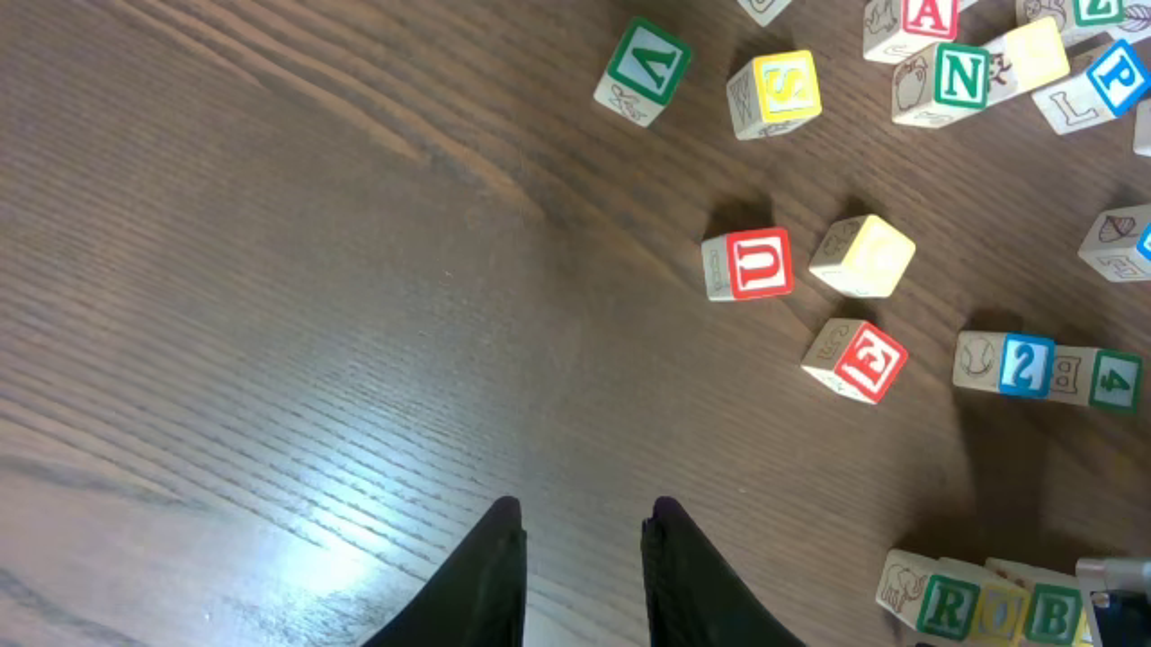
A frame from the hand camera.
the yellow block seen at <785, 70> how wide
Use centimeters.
2.8 cm
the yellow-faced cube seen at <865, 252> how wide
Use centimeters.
3.9 cm
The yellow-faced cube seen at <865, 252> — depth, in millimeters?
272 mm
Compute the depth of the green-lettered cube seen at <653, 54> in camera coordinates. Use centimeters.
25.3 cm
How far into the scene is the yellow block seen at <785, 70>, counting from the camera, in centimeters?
26.3 cm
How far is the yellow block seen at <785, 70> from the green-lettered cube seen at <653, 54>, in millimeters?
62 mm
